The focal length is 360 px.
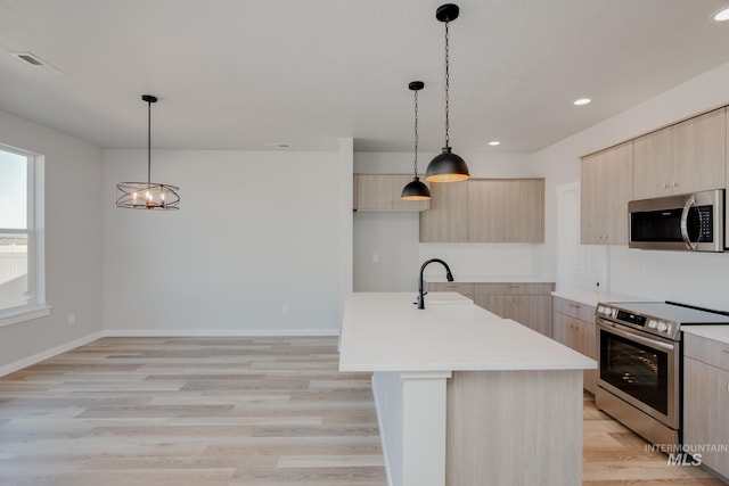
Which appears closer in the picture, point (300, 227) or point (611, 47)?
point (611, 47)

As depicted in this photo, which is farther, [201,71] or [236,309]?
[236,309]

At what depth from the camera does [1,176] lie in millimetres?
3744

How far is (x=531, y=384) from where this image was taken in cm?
160

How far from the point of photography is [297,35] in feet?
7.21

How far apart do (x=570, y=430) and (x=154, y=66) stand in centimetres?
341

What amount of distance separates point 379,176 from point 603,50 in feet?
9.24

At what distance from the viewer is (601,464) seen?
2246 mm

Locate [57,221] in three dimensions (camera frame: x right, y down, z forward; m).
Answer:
(-3.67, -0.26, 4.25)

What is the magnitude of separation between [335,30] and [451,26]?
688mm

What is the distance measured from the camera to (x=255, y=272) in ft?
16.9

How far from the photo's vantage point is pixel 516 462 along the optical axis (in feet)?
5.25

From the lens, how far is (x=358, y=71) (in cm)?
265

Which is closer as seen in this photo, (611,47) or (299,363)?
(611,47)

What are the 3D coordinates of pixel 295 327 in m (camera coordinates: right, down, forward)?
(-1.00, 1.22, 5.15)

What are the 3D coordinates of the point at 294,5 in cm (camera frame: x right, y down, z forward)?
(-38, -128, 191)

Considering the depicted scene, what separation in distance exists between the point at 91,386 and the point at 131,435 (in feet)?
4.10

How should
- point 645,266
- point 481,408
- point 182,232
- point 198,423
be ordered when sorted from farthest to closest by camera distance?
point 182,232 → point 645,266 → point 198,423 → point 481,408

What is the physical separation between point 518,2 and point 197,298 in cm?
498

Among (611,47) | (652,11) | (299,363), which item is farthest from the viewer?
(299,363)

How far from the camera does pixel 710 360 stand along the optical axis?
2.04 metres

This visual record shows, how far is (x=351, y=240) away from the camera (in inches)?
171

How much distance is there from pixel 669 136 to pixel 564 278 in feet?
7.52
